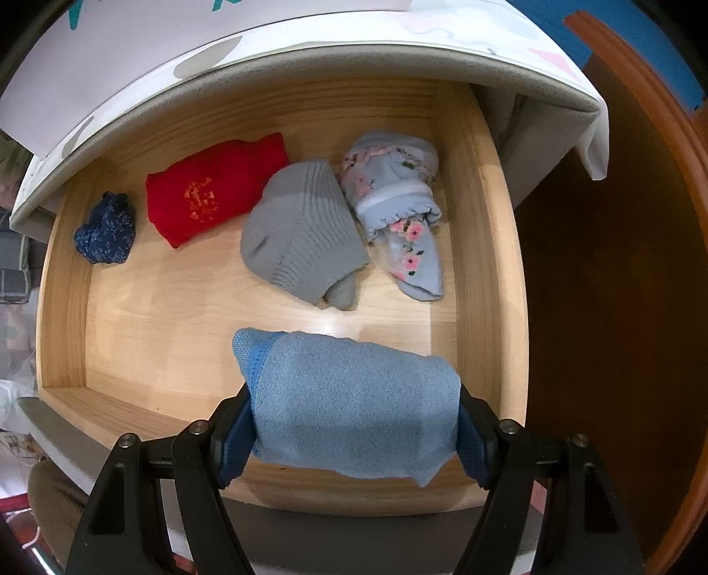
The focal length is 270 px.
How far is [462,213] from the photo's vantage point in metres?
0.158

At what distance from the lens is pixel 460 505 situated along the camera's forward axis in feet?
0.312

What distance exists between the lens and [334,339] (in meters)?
0.101

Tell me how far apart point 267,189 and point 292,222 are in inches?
1.38

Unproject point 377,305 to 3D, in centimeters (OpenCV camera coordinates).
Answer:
(1.7, 0.4, 18.5)

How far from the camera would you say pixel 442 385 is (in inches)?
3.54

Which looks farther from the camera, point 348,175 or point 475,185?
point 348,175

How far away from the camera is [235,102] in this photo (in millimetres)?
174

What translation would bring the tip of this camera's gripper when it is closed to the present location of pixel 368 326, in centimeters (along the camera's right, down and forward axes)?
(0.9, -1.9, 5.4)

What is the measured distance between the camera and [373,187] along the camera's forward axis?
0.536 ft

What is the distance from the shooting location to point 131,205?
21.7cm

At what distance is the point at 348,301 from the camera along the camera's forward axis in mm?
175

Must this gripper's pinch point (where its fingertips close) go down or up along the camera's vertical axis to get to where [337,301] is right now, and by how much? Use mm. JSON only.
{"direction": "up", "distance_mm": 36}

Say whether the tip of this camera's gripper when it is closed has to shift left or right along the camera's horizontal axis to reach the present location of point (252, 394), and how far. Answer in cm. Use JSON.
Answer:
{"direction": "left", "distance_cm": 3.6}

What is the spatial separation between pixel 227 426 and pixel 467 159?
17.5cm

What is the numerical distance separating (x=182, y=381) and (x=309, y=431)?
0.532ft

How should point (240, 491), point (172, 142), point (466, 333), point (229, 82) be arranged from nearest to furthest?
1. point (229, 82)
2. point (240, 491)
3. point (466, 333)
4. point (172, 142)

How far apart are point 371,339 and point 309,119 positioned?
199 millimetres

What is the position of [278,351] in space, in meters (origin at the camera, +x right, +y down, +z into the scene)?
(-0.026, 0.018, 0.092)

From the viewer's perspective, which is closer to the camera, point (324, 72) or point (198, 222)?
point (324, 72)

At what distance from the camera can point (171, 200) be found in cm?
15.7

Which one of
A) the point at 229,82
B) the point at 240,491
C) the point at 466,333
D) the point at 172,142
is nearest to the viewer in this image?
the point at 229,82

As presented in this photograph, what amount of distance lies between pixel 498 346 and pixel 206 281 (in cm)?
20.6

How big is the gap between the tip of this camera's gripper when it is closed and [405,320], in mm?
67

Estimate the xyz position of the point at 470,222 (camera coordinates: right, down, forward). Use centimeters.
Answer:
(6.9, -4.6, 14.6)

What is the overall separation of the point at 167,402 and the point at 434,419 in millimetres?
217

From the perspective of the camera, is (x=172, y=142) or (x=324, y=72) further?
(x=172, y=142)
